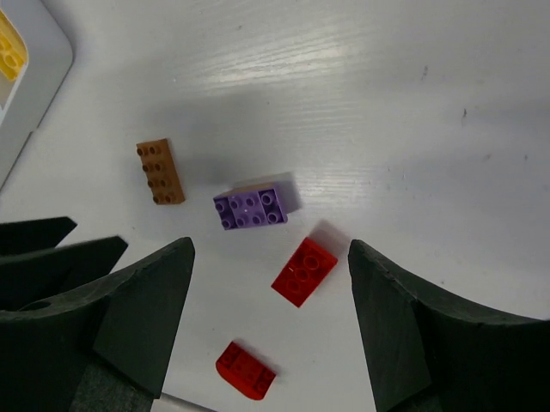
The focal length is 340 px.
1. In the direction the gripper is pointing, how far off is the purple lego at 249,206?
roughly 0.094 m
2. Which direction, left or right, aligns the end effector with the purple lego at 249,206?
left
